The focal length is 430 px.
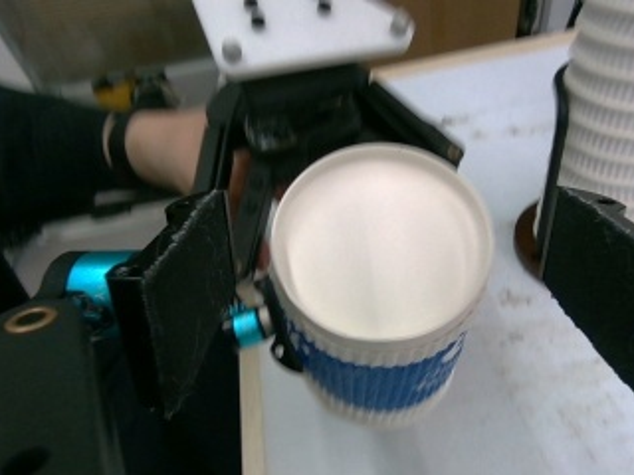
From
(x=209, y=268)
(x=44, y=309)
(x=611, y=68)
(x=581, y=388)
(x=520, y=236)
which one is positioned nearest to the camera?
(x=44, y=309)

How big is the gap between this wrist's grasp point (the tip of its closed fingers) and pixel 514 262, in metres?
0.232

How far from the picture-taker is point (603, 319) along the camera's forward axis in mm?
80

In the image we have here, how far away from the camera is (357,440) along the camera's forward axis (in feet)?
0.771

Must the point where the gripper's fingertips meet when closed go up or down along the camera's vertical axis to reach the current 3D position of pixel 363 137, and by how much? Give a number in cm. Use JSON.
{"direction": "up", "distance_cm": 5.1}

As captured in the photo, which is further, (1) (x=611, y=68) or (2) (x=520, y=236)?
(2) (x=520, y=236)

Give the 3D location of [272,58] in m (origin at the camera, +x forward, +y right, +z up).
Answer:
(0.126, -0.013, 0.052)

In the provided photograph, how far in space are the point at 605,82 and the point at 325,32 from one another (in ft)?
0.523

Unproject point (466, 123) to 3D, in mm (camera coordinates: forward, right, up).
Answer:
(459, 165, 125)

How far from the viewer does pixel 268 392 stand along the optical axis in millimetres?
266

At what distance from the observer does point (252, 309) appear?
0.166 meters

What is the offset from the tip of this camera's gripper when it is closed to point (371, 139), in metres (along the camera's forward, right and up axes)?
(0.071, 0.005, 0.050)

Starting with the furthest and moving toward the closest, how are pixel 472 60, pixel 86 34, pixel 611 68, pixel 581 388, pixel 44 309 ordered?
pixel 86 34 → pixel 472 60 → pixel 581 388 → pixel 611 68 → pixel 44 309

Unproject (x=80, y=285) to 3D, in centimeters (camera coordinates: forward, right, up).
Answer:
(8.6, -4.5, -0.9)

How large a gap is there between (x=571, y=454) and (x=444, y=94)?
42.6cm

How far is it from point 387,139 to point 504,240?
18.8 centimetres

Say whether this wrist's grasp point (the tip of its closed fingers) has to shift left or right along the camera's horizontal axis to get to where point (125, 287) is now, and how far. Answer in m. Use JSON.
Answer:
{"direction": "left", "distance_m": 0.049}

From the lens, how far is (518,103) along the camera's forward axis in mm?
477

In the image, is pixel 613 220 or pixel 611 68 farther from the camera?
pixel 611 68

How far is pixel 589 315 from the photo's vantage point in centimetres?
8.5

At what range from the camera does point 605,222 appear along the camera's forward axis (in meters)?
0.080

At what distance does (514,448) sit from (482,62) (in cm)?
51.7

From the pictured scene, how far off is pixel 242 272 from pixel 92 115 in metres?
0.191

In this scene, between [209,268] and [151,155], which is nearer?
[209,268]

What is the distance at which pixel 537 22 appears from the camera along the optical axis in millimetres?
1742

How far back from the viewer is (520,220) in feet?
1.058
